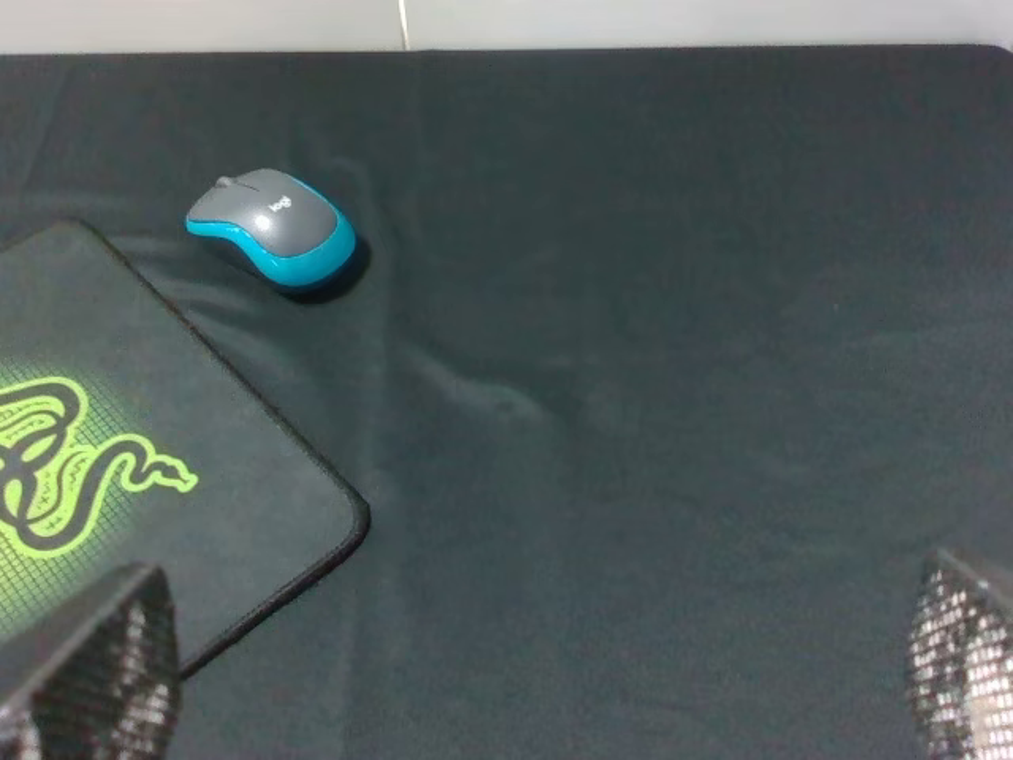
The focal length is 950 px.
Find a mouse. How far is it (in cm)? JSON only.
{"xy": [290, 236], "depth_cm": 46.4}
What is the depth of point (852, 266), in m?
0.489
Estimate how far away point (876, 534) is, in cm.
38.9
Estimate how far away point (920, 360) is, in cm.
44.7
